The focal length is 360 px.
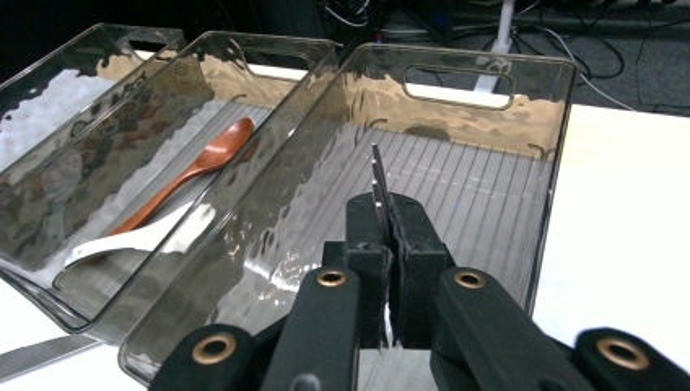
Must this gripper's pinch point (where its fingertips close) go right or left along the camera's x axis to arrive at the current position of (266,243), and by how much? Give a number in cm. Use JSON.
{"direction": "left", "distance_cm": 6.1}

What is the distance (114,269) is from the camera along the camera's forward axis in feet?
0.929

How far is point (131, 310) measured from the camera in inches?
7.23

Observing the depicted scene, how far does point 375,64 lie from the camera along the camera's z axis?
0.285 metres

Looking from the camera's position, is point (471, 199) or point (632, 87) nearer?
point (471, 199)

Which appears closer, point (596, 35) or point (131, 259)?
point (131, 259)

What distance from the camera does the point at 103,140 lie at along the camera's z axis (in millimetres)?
314

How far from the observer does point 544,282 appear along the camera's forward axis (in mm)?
212

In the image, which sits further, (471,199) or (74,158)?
(74,158)

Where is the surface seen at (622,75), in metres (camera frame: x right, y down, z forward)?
(0.974, -0.421, 1.232)

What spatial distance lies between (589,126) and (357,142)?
197 mm

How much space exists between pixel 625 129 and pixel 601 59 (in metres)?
1.322

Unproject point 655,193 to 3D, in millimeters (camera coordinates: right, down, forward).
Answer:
(210, -2, 238)

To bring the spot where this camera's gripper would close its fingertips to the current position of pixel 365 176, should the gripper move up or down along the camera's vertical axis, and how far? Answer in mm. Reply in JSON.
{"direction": "up", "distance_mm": 22}

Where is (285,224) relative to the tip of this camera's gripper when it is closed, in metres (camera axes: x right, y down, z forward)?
(-0.051, 0.013, 0.138)

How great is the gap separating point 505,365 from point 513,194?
0.227m

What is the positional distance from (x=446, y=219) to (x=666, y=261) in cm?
12.7

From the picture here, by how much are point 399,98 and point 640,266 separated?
7.93 inches

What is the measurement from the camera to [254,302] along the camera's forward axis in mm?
239

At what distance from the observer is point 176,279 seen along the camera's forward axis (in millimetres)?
174

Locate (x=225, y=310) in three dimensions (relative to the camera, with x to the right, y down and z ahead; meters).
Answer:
(-0.073, 0.070, 0.216)

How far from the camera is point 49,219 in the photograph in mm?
297

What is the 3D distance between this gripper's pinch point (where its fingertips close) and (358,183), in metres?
0.177

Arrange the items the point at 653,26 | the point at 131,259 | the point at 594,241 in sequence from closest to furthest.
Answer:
1. the point at 594,241
2. the point at 131,259
3. the point at 653,26

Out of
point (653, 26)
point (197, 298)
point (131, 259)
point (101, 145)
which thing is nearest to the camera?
point (197, 298)

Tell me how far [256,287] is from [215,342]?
0.619 feet

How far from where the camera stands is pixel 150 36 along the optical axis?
1.307 ft
